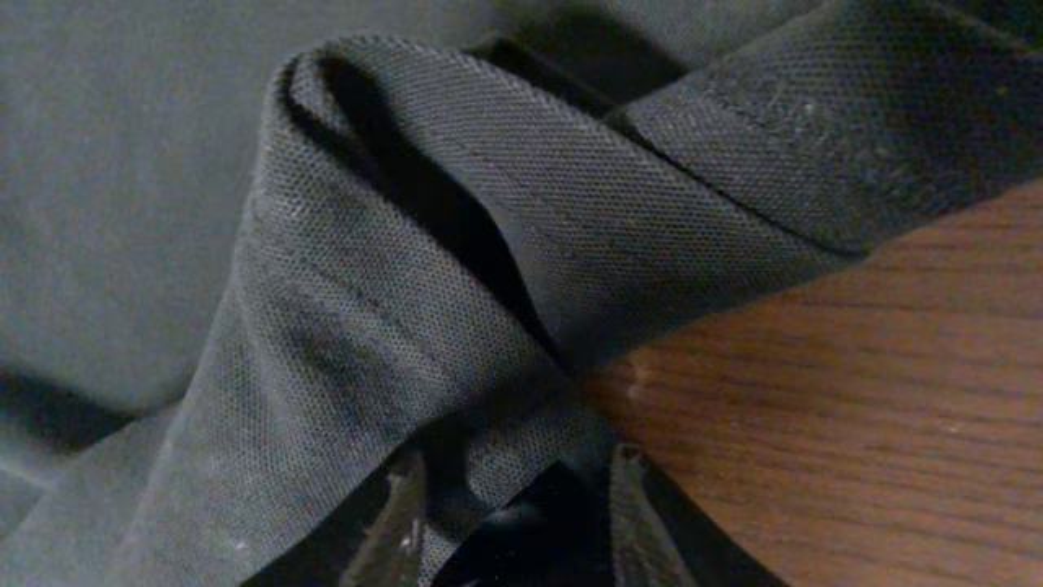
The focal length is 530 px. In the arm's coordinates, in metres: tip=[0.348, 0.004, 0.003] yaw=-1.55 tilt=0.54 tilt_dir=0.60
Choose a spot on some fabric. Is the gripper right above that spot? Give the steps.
Fabric: at (491, 230)
Going straight down, the gripper lands at: (515, 485)
Gap right in the image ≈ -0.004 m
Gap up in the image ≈ 0.046 m
Image right, in the arm's axes = (cos(yaw), sin(yaw)) = (cos(-1.55), sin(-1.55)) = (0.021, -1.000)
Image up, in the arm's axes = (-sin(yaw), cos(yaw)) = (1.000, 0.021)
Move = gap right · image right + gap up · image up = -0.004 · (0.021, -1.000) + 0.046 · (1.000, 0.021) = (0.046, 0.005) m
Goal = tip + move = (0.348, 0.004) + (0.046, 0.005) = (0.394, 0.009) m
Distance to move = √(0.046² + 0.005²) = 0.046 m
Lined up (within 0.02 m)? 0.046 ≥ 0.02, so no
